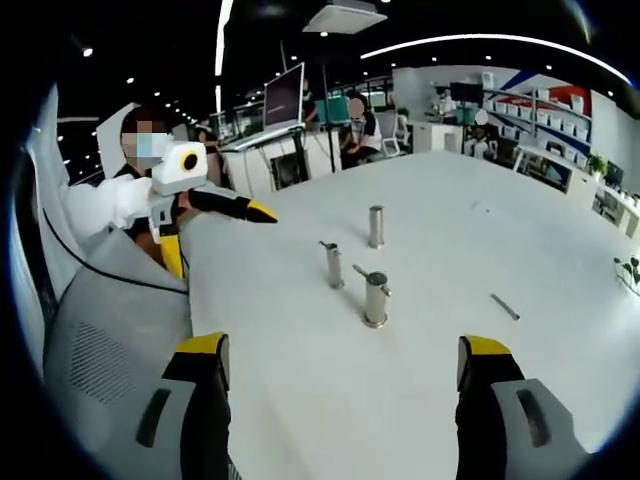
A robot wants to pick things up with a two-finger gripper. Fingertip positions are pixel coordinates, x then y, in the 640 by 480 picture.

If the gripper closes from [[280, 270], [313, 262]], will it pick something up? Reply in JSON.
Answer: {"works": false, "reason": "misses"}

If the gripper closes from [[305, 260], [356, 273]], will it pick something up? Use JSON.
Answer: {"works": true}

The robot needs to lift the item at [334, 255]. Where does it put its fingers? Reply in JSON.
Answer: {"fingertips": [[314, 269], [352, 262]]}

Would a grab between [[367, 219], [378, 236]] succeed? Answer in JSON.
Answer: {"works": true}

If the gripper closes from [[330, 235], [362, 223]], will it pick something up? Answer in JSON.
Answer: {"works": false, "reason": "finger_hits_object"}

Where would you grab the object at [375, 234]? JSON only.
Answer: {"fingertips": [[355, 229], [396, 224]]}

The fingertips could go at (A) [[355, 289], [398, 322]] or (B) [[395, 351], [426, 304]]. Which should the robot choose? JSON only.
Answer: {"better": "A", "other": "misses"}

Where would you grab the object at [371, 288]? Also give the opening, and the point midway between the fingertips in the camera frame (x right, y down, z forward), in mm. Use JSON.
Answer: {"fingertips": [[350, 296], [406, 305]], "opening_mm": 56, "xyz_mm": [44, 55, 200]}

